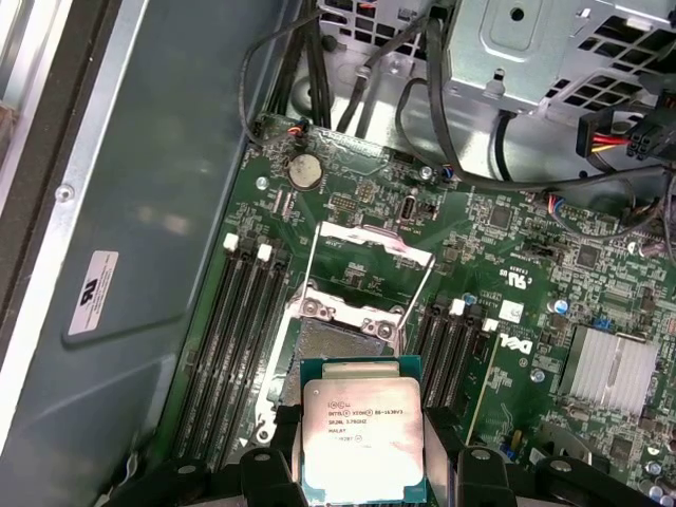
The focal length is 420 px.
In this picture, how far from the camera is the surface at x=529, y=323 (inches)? 10.0 inches
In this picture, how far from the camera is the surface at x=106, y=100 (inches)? 4.3 inches
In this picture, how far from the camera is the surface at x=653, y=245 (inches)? 9.9 inches
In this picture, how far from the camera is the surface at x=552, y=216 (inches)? 9.4 inches
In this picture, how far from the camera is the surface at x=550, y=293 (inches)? 10.0 inches
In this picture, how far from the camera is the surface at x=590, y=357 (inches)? 9.6 inches
